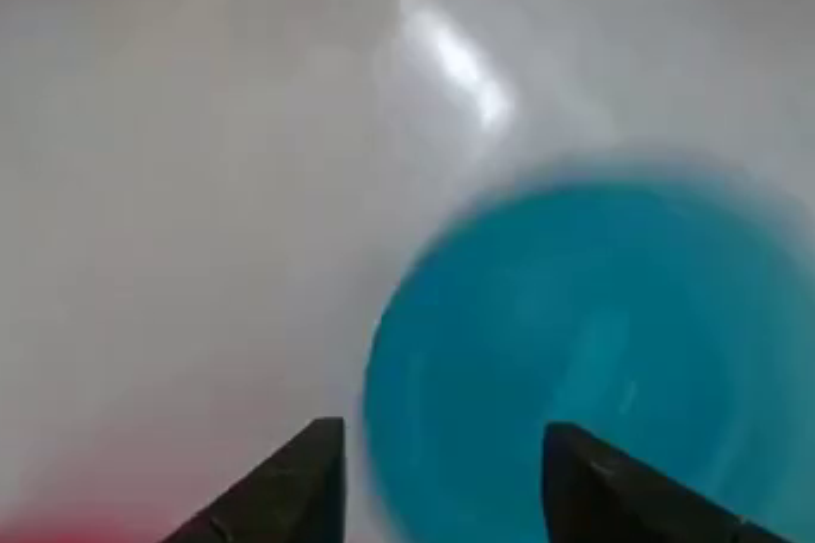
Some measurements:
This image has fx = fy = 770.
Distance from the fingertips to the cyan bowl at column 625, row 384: 15.4 centimeters.
